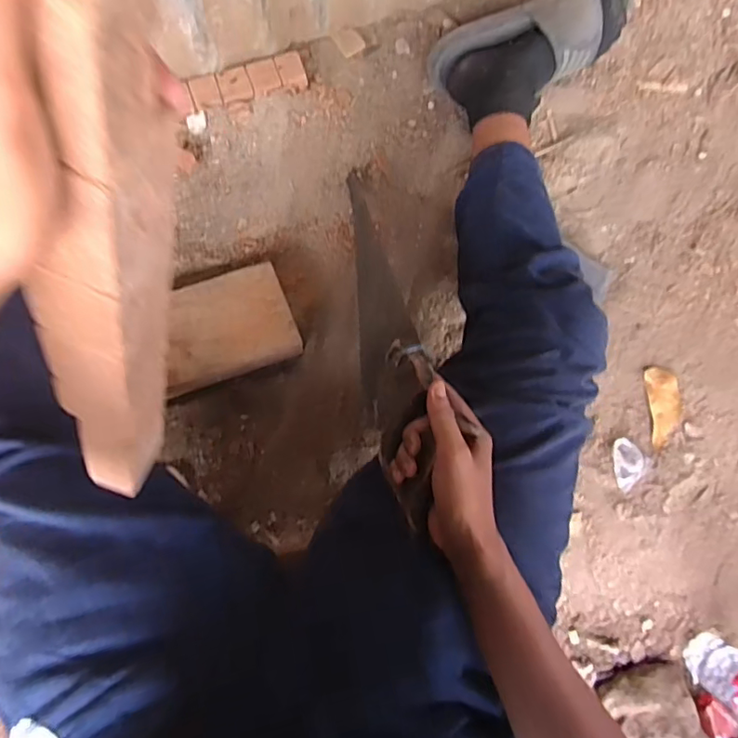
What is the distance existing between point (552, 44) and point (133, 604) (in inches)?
30.78

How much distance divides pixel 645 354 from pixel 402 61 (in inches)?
21.19

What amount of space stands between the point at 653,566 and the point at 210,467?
0.583 metres

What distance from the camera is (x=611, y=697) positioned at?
669 mm

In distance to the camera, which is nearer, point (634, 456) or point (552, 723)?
point (552, 723)

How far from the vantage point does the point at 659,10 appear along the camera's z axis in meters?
0.809

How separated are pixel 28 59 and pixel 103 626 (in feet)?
1.368

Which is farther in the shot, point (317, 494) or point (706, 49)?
point (706, 49)

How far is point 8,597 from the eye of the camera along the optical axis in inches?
16.96

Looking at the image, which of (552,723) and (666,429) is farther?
(666,429)

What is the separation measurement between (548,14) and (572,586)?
2.415 feet

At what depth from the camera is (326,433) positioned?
68.6cm

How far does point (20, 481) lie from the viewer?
45.8 centimetres

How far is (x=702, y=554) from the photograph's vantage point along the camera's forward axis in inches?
28.03

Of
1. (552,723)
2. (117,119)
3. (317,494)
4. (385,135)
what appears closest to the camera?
(117,119)

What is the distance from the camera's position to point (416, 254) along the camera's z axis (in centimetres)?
75.1

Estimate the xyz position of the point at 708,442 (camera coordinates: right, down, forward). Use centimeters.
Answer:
(46.5, 10.1, 73.7)

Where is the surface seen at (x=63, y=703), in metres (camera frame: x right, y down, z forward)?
(-0.226, 0.247, 0.399)

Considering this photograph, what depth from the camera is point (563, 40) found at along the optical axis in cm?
68.8

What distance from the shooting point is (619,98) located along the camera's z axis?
2.556 feet

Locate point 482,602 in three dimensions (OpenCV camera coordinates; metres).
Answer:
(0.084, 0.172, 0.396)

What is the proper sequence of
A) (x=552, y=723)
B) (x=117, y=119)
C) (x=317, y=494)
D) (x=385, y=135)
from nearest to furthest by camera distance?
(x=117, y=119) → (x=552, y=723) → (x=317, y=494) → (x=385, y=135)

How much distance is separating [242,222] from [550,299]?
426 millimetres
